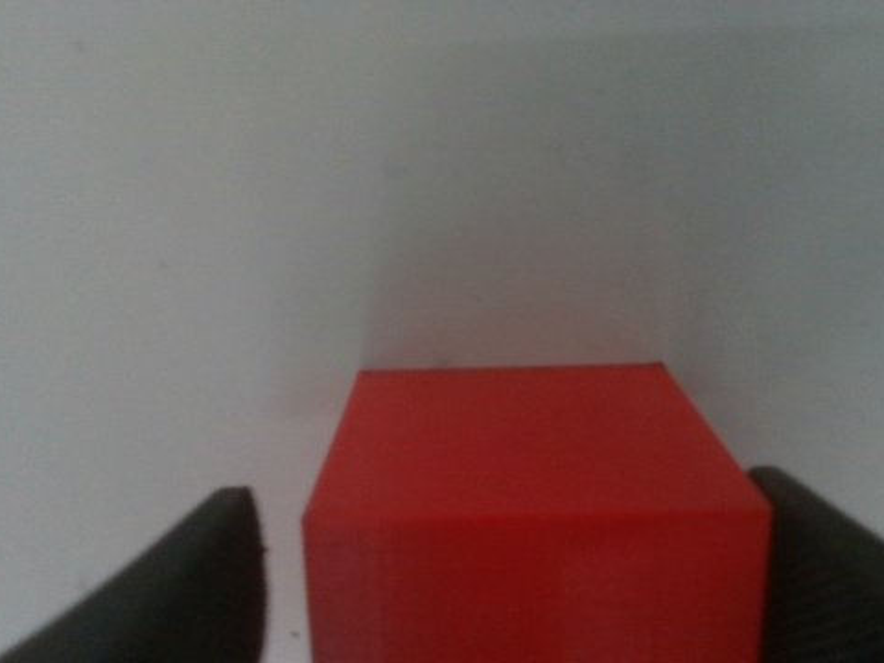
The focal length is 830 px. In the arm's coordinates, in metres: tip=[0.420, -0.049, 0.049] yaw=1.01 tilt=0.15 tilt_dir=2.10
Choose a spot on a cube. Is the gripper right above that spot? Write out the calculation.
Cube: pixel (533, 507)
Where the gripper would land: (504, 549)
Offset right in the picture ≈ 0.002 m
Offset up in the picture ≈ 0.018 m
Picture right, in the arm's axes = (cos(yaw), sin(yaw)) = (cos(1.01), sin(1.01)) = (0.532, 0.847)
Picture up, in the arm's axes = (-sin(yaw), cos(yaw)) = (-0.847, 0.532)
Move = offset right · picture right + offset up · picture up = 0.002 · (0.532, 0.847) + 0.018 · (-0.847, 0.532) = (-0.014, 0.011) m
New position = tip + move = (0.420, -0.049) + (-0.014, 0.011) = (0.406, -0.038) m
Distance to move = √((-0.014)² + 0.011²) = 0.018 m
Lined up (within 0.02 m)? 0.018 < 0.02, so yes
